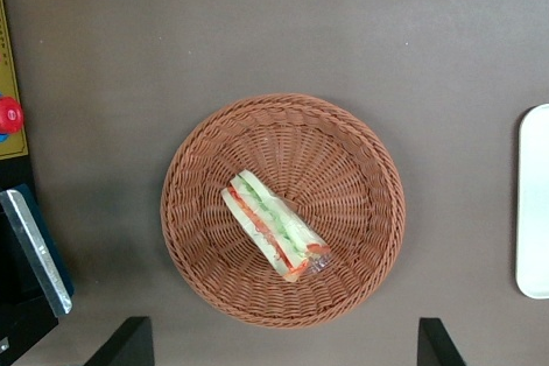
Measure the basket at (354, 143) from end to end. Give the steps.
True size ≈ 29.1 cm
Edges: (161, 210), (405, 210)
Apparent size = 405 - 161 = 244 px
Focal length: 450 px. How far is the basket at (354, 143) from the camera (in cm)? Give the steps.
Distance = focal length * true size / apparent size = 450 * 29.1 / 244 = 53.7 cm
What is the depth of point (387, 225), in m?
0.555
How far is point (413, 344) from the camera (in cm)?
64.2
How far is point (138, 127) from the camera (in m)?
0.573
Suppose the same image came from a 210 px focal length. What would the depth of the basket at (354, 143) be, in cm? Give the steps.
Distance = focal length * true size / apparent size = 210 * 29.1 / 244 = 25.0 cm
